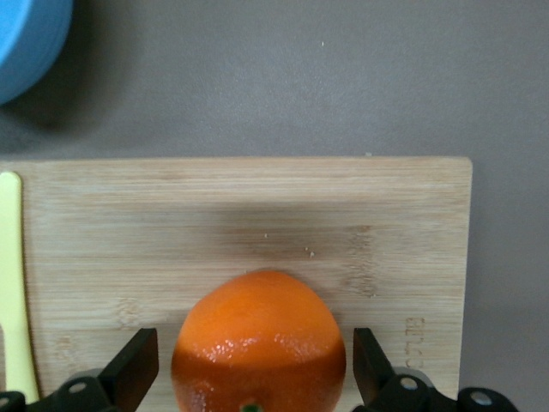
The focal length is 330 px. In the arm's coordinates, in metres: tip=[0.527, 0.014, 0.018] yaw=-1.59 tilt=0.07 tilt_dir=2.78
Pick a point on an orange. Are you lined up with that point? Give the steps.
Orange: pixel (259, 344)
Spot straight below the gripper: (256, 335)
Gap right in the image ~ 0.006 m
Gap up in the image ~ 0.017 m, ignoring height (the point only appears below the landing spot because of the viewpoint)
Image right, in the arm's axes = (cos(yaw), sin(yaw)) = (cos(-1.59), sin(-1.59)) = (-0.019, -1.000)
Image up, in the arm's axes = (-sin(yaw), cos(yaw)) = (1.000, -0.019)
Move = gap right * image right + gap up * image up = 0.006 * (-0.019, -1.000) + 0.017 * (1.000, -0.019) = (0.017, -0.006) m
New position = tip + move = (0.527, 0.014) + (0.017, -0.006) = (0.544, 0.008) m
Length of the move = sqrt(0.017**2 + (-0.006)**2) = 0.018 m
Lined up (within 0.02 m)? 0.018 < 0.02, so yes
